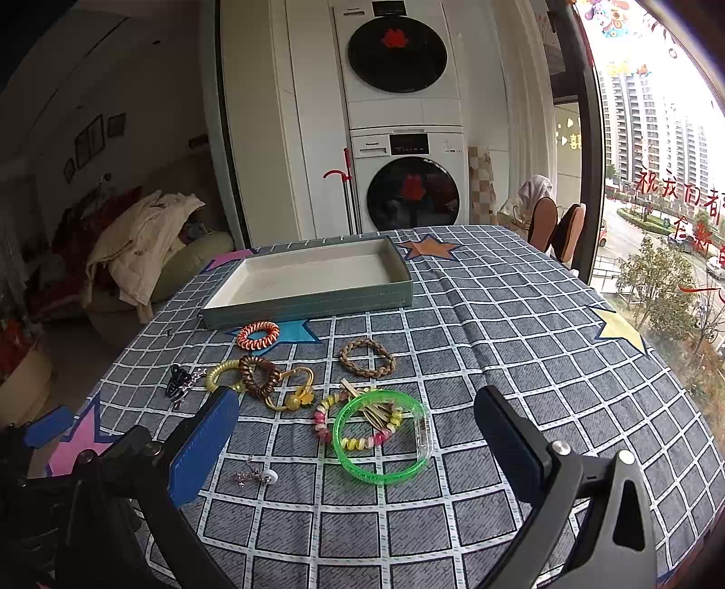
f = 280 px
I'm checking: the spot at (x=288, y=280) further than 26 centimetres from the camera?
yes

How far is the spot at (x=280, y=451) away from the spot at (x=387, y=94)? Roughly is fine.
150 centimetres

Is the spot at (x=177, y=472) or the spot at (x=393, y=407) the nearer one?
the spot at (x=177, y=472)

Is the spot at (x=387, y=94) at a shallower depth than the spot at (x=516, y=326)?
no

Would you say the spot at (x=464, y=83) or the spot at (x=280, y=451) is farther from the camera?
the spot at (x=464, y=83)

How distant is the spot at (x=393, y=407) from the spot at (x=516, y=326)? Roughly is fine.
19 centimetres

